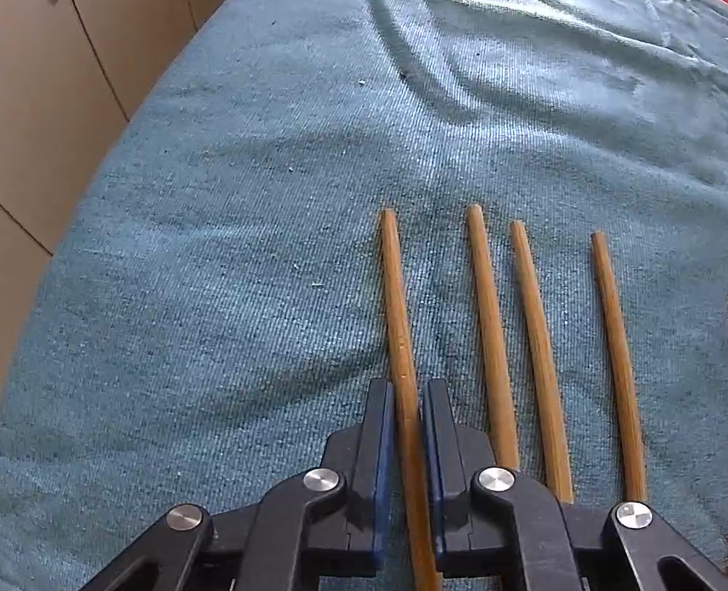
distance from the blue cloth @ (x=484, y=102) to point (x=42, y=289): 20 cm
nearer to lens (the blue cloth @ (x=484, y=102) / point (x=115, y=363)): point (x=115, y=363)
point (x=507, y=374) camera depth: 13 cm
point (x=42, y=289) distance from lens: 14 cm
point (x=586, y=396) depth estimate: 13 cm
point (x=697, y=500) depth value: 11 cm
